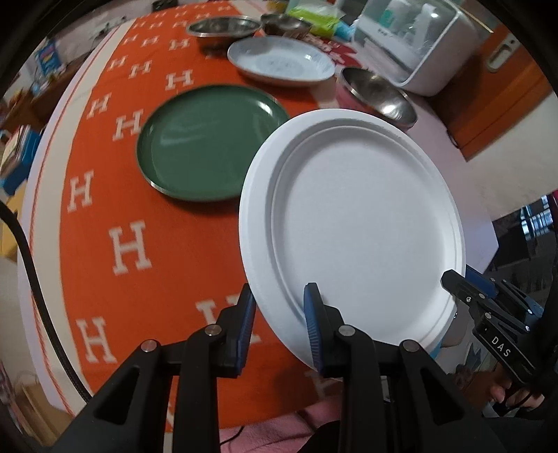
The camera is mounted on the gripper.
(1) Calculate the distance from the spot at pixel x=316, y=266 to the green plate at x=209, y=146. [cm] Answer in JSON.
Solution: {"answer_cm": 16.8}
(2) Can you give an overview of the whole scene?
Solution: The view looks down on a long table covered by an orange-red cloth with a repeated white H-like pattern. A black gripper holds a white plate in the foreground, while a green plate, a pale plate and several metal bowls sit farther along the table. Other household items are visible around the edges, along with another black mechanical device on the right.
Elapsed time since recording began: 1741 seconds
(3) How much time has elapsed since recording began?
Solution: 1741 seconds have elapsed since recording began.
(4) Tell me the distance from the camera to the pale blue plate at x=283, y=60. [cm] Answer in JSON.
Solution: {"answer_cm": 28.5}
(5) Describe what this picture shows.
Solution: A black gripper holds a large white plate above a table with an orange-red cloth, with a green plate, another pale plate and metal bowls on the table.
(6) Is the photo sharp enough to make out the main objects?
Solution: Yes, the main objects are clear enough to make out, though the background is softer.
